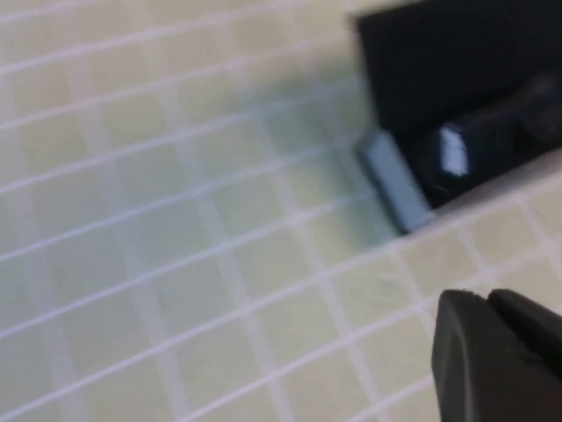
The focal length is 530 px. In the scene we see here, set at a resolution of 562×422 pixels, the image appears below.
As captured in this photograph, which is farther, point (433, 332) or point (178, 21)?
point (178, 21)

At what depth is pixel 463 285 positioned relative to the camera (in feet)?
0.998

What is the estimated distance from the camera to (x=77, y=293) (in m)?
0.285

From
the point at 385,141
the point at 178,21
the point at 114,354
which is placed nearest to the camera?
the point at 114,354

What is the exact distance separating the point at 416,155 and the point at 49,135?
0.216m

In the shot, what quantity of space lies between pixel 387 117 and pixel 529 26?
0.099m

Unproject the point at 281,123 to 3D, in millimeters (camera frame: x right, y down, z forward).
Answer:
(2, -61, 339)

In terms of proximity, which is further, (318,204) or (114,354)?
(318,204)

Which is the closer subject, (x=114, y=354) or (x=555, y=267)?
(x=114, y=354)

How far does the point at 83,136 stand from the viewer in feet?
1.050

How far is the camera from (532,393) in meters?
0.069

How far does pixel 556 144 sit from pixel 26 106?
0.311 metres

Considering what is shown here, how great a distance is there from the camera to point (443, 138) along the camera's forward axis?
0.982 feet

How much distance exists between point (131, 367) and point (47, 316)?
0.052 m

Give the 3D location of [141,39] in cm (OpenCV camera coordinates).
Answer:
(-8.9, -11.8, 35.1)

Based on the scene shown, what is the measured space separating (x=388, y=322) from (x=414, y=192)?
2.90 inches

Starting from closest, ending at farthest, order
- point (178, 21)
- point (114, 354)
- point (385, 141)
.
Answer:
point (114, 354)
point (385, 141)
point (178, 21)

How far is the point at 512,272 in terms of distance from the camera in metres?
0.310

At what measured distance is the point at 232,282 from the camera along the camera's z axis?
11.70 inches

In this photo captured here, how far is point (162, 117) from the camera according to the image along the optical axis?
331 millimetres

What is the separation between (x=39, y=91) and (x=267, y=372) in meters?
0.217

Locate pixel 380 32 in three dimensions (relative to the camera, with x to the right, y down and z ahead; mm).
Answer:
(55, -101, 288)

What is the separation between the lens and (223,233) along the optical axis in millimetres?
307
